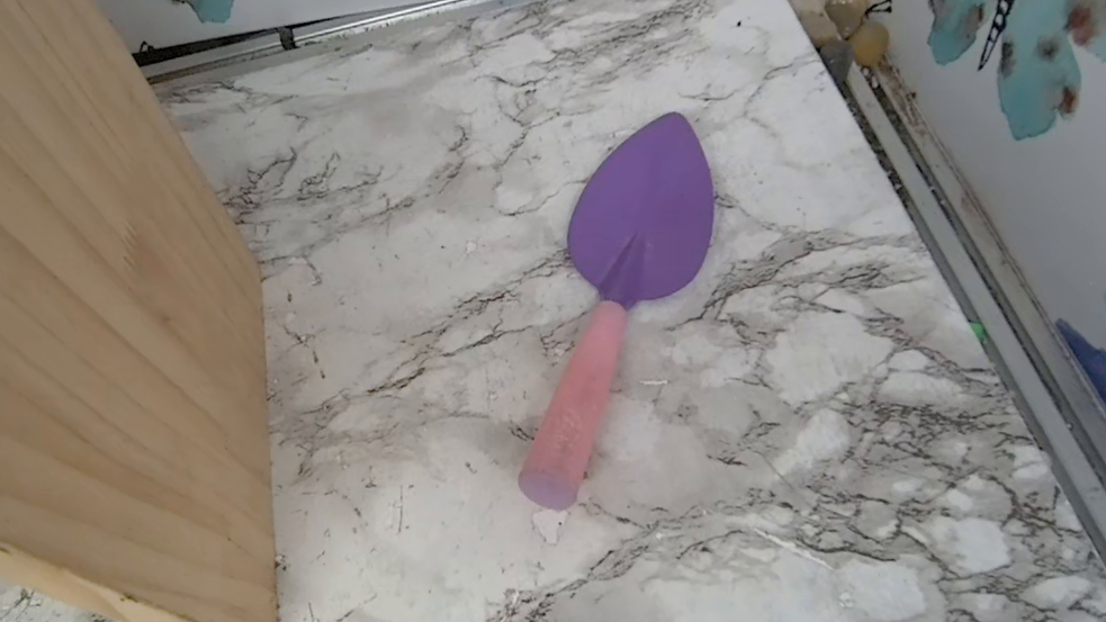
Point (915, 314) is 0.000 metres above the table.
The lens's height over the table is 0.331 metres.
